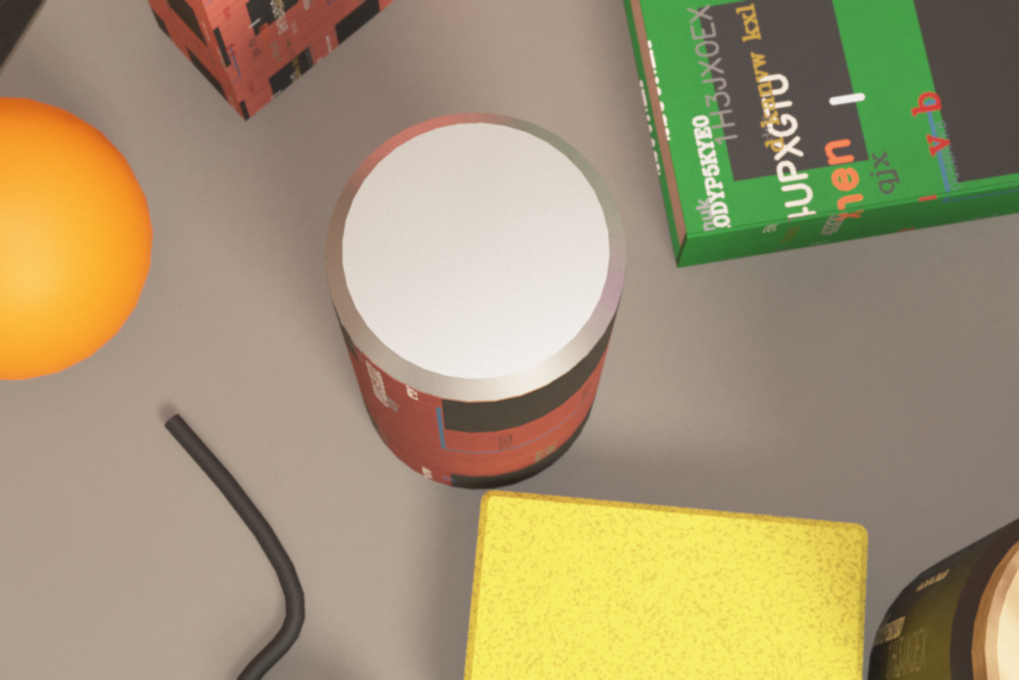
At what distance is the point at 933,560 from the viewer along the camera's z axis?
503 millimetres

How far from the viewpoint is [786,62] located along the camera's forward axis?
0.507m

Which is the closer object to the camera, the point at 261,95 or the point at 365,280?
the point at 365,280

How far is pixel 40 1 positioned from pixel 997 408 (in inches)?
36.98

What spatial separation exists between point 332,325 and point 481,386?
0.136 m

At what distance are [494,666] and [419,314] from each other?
0.119 m

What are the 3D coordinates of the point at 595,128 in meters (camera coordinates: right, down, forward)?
(0.025, -0.062, 0.533)

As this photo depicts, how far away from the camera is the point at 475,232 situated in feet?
1.303

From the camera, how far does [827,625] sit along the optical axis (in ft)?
1.550

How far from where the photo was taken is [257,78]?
51.4 centimetres

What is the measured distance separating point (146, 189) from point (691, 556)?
18.9 cm

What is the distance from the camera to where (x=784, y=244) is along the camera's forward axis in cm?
51.8

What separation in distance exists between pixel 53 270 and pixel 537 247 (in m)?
0.135

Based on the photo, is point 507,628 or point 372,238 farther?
point 507,628

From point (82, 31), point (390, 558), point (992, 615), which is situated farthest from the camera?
point (82, 31)

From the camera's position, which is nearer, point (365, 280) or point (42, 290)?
point (365, 280)

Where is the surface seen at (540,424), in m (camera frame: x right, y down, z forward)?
(0.007, 0.020, 0.433)

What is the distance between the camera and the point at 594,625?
472mm

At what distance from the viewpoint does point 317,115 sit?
1.750 ft

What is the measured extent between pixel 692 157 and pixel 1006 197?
0.090 meters

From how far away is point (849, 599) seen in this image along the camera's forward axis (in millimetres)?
474

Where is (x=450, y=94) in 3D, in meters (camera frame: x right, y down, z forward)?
(-0.017, -0.072, 0.535)

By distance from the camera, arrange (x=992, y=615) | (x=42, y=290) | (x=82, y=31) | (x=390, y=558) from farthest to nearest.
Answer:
(x=82, y=31) → (x=390, y=558) → (x=42, y=290) → (x=992, y=615)
